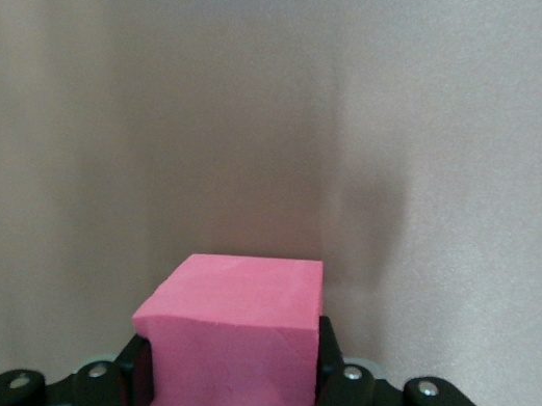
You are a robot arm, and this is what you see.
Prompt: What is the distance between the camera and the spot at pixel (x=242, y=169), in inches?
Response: 7.0 inches

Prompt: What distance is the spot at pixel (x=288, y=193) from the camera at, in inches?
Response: 6.9 inches

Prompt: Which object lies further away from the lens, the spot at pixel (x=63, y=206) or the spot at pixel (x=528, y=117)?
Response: the spot at pixel (x=63, y=206)

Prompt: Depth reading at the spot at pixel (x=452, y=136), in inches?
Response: 6.2 inches

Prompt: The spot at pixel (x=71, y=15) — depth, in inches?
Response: 7.1 inches

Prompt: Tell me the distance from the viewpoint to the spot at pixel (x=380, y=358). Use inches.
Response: 7.1 inches

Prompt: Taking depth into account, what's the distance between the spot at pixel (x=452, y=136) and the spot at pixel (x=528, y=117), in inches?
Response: 1.1 inches

